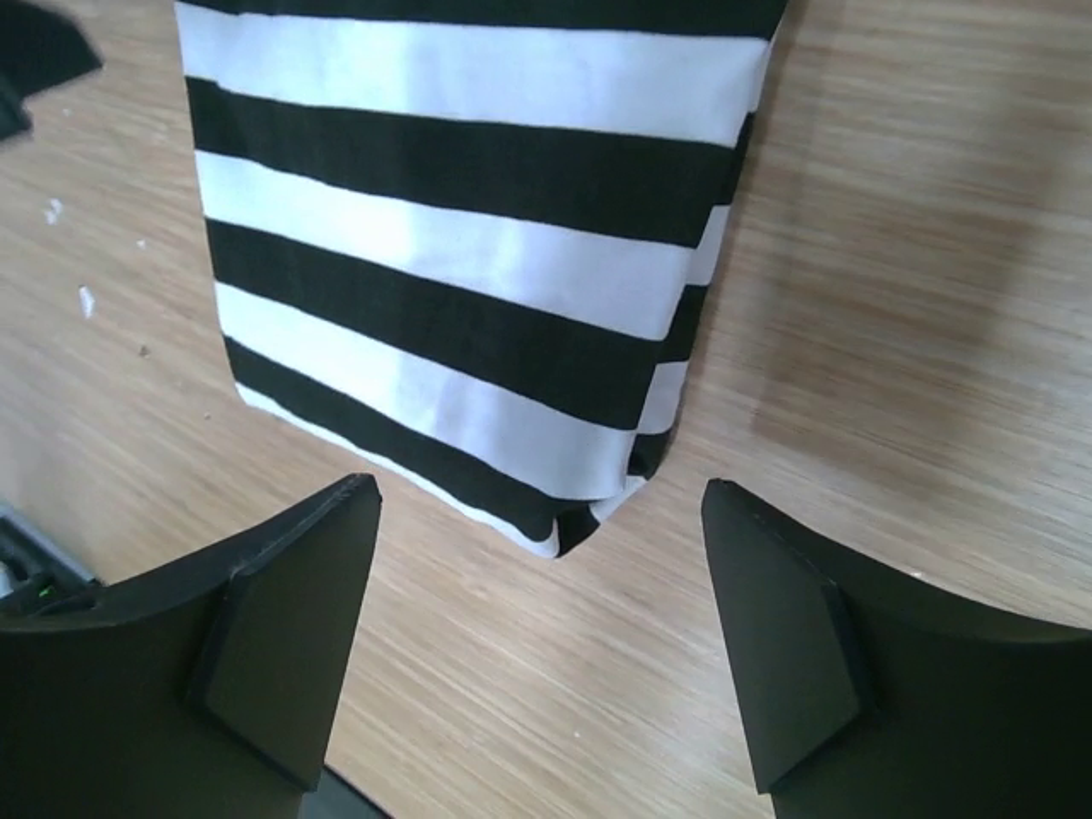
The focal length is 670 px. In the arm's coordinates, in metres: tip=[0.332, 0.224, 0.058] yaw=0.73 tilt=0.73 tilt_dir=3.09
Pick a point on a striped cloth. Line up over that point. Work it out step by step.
Striped cloth: at (468, 197)
Spot straight below the gripper: (549, 479)
Error right in the picture ≈ -0.027 m
Error up in the picture ≈ 0.061 m
Picture right, in the arm's axes = (cos(yaw), sin(yaw)) = (cos(0.73), sin(0.73)) = (0.745, 0.667)
Picture up, in the arm's axes = (-sin(yaw), cos(yaw)) = (-0.667, 0.745)
Move = error right · picture right + error up · picture up = -0.027 · (0.745, 0.667) + 0.061 · (-0.667, 0.745) = (-0.061, 0.027) m
Goal = tip + move = (0.332, 0.224) + (-0.061, 0.027) = (0.271, 0.251) m
Length of the move = √((-0.061)² + 0.027²) = 0.067 m
Lined up to begin with (within 0.02 m)? 0.067 ≥ 0.02, so no
